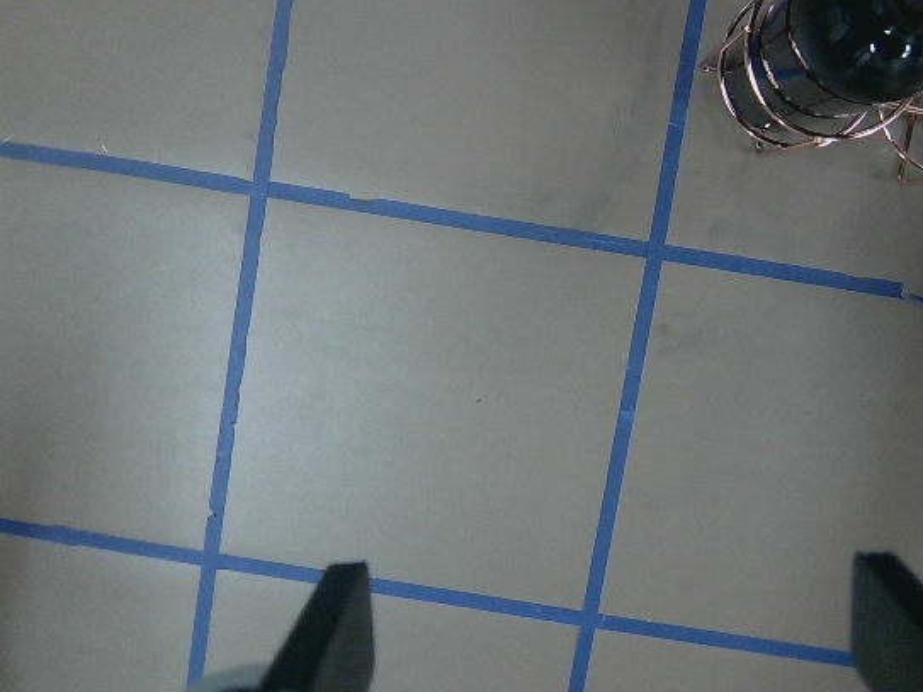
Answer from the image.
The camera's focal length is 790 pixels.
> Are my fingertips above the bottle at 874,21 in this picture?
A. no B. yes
A.
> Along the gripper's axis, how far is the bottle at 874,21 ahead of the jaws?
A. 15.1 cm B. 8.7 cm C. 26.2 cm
A.
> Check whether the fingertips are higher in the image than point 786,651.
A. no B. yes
B.
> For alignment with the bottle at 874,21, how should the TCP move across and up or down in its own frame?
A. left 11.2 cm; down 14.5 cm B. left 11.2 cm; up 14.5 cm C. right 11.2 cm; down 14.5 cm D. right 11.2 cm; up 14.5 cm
D.
